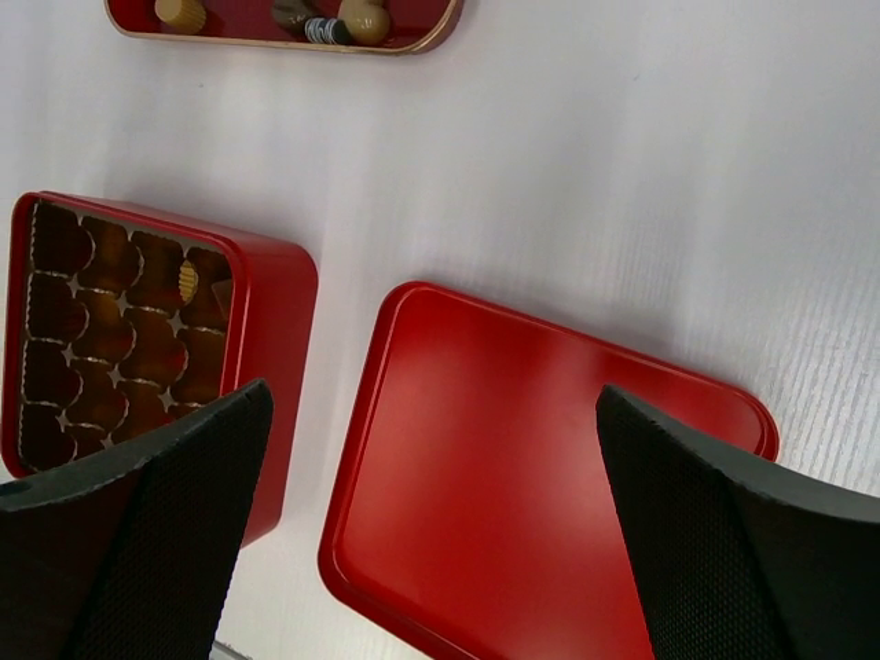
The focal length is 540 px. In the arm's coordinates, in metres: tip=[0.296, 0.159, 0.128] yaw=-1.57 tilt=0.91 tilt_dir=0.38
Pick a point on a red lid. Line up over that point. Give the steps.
Red lid: at (472, 535)
Going straight down, the gripper lands at: (538, 357)
Offset right in the image ~ -0.033 m
Offset up in the image ~ -0.093 m
Image right, in the arm's axes = (cos(yaw), sin(yaw)) = (cos(-1.57), sin(-1.57)) = (0.001, -1.000)
Image up, in the arm's axes = (-sin(yaw), cos(yaw)) = (1.000, 0.001)
Move = offset right * image right + offset up * image up = -0.033 * (0.001, -1.000) + (-0.093) * (1.000, 0.001) = (-0.093, 0.033) m
Target = tip + move = (0.296, 0.159) + (-0.093, 0.033) = (0.203, 0.192) m
Distance to move = sqrt((-0.093)**2 + 0.033**2) = 0.099 m
Lined up already (within 0.02 m)? 0.099 >= 0.02, so no
